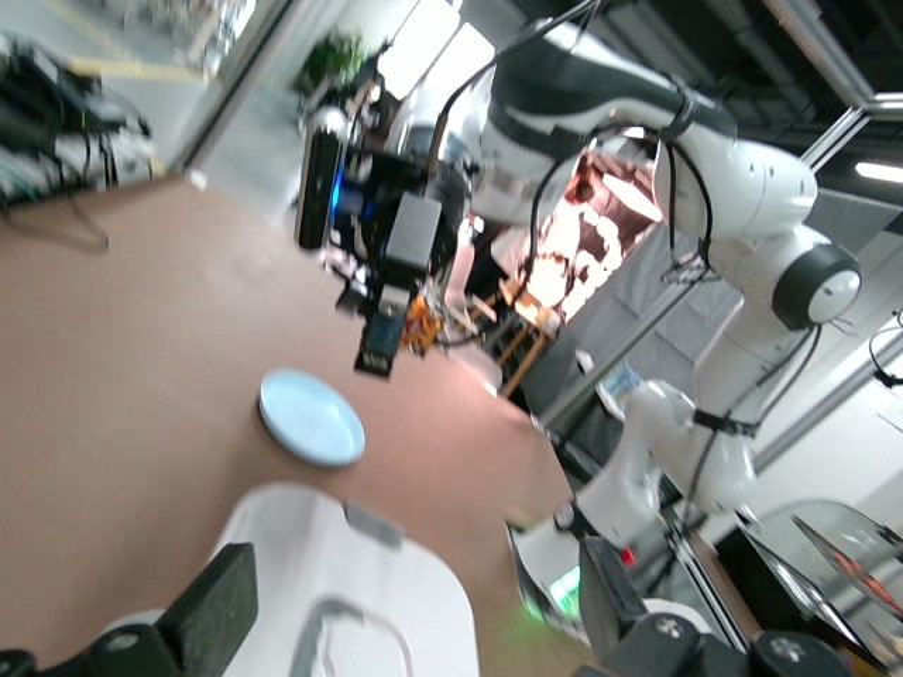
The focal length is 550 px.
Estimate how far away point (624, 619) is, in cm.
11.2
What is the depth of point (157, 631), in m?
0.11
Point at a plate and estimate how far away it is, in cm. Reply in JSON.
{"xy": [305, 412], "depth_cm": 85.5}
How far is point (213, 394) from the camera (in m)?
0.76
